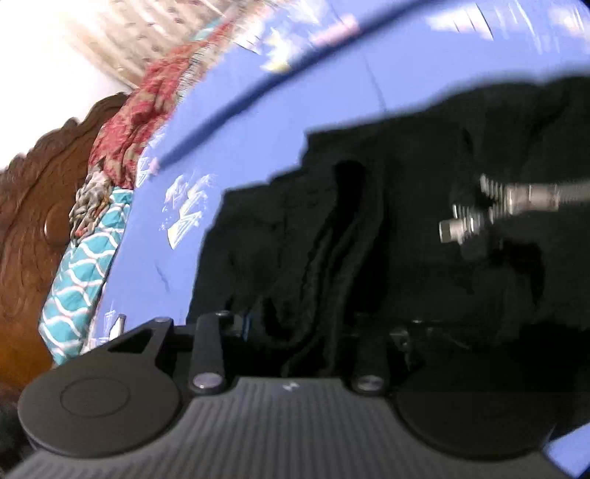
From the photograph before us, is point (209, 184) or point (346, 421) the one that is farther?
point (209, 184)

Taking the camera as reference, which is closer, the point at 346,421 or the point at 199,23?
the point at 346,421

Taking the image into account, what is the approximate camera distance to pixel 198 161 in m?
0.541

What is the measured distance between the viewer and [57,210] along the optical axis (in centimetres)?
68.5

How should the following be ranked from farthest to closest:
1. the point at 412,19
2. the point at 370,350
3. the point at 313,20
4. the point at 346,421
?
the point at 313,20, the point at 412,19, the point at 370,350, the point at 346,421

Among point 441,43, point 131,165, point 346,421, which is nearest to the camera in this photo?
point 346,421

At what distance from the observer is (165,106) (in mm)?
819

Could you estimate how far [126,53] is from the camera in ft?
3.234

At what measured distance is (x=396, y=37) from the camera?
0.892ft

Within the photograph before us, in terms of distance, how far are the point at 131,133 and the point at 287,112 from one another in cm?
75.4

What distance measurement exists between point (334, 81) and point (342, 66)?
1.35 inches

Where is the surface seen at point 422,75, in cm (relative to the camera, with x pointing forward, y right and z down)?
(21.1, 13.6, -15.2)

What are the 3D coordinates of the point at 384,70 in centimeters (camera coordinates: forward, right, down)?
(25.8, 11.4, -18.3)

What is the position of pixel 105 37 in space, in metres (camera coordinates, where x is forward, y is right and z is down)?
(0.860, -0.926, -0.969)

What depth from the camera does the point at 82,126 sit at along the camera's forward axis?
88.0cm

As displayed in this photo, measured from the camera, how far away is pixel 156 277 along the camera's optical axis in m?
0.416

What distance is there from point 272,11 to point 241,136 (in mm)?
351

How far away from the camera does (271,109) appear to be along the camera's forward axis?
413 millimetres

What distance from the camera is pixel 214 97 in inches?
22.54

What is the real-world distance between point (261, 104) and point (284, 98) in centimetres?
6.5

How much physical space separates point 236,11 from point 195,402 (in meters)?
1.334

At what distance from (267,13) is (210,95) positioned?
26.0 centimetres

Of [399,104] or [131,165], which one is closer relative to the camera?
[399,104]
